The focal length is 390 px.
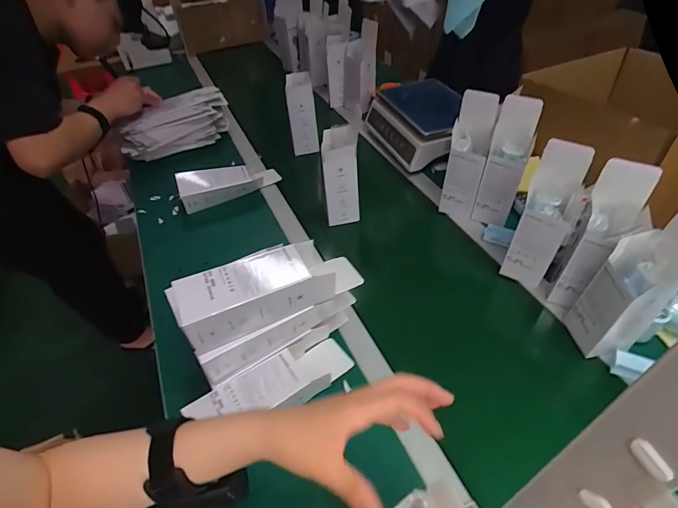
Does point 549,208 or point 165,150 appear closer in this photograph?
point 549,208

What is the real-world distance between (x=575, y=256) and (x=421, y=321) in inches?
19.56

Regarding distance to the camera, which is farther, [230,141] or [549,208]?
[230,141]

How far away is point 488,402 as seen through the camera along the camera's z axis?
1.031 m

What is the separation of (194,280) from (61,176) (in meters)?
1.693

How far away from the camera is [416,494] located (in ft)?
1.036

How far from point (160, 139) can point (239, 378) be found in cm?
77.1

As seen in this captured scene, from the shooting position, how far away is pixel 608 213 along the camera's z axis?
1.876ft

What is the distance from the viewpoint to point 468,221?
0.847 m

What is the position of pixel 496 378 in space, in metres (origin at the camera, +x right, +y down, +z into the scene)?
(0.413, 0.327, 1.019)

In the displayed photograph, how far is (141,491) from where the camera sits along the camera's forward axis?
31.8cm

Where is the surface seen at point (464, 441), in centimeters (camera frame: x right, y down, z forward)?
(34.6, 51.6, 106.9)

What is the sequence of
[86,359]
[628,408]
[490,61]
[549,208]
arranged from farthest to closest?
[86,359] → [490,61] → [549,208] → [628,408]

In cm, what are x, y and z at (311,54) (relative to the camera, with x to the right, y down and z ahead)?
(-9.6, -69.5, 135.4)

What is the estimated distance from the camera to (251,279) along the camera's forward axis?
1.578 feet

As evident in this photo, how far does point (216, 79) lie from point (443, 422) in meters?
1.705

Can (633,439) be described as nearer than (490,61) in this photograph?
Yes

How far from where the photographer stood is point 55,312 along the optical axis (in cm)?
161.0

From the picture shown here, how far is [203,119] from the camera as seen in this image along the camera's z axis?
1.085m

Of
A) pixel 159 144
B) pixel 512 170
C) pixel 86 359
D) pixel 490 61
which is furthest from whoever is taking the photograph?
pixel 86 359

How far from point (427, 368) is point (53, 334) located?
1563mm

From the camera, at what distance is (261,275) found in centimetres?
48.5

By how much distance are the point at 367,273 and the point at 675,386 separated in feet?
2.862
